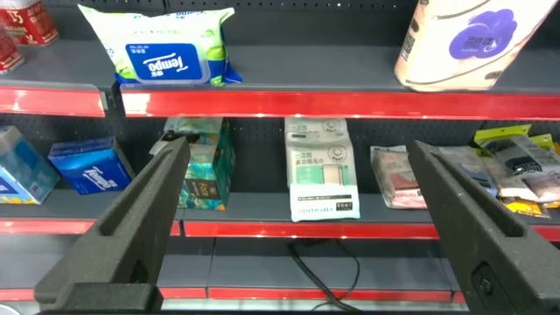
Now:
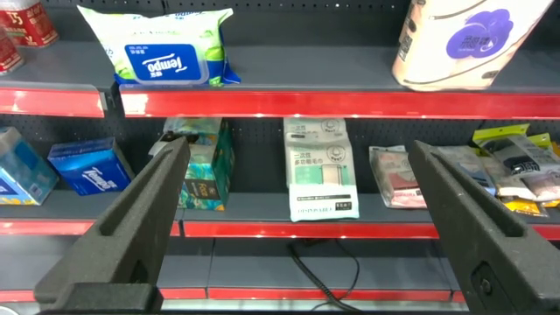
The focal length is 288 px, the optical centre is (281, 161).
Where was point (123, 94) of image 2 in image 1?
[124, 94]
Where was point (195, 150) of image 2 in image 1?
[196, 150]
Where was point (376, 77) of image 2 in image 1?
[378, 77]
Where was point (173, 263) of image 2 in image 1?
[173, 263]
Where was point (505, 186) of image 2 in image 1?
[506, 187]
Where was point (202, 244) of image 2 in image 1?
[203, 244]
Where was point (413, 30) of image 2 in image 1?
[416, 30]
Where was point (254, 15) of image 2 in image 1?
[255, 14]
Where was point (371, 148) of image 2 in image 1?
[372, 148]
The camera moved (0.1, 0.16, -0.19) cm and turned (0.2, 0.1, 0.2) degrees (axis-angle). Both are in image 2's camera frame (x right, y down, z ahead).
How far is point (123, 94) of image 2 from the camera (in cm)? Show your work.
In image 1: (124, 94)
Lens distortion: small
With the camera's turn undone = (124, 94) rotated by (-0.2, -0.1, -0.2) degrees = (123, 96)
Shift in y = 96 - 94 = 2 px, too small to triangulate
Depth by eye ~ 42.4 cm
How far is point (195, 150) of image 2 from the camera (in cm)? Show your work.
In image 1: (196, 150)
Lens distortion: small
With the camera's turn undone = (196, 150) rotated by (-0.2, -0.1, -0.2) degrees = (195, 151)
Shift in y = 151 - 150 = 1 px, too small to triangulate
Depth by eye ~ 61.6 cm
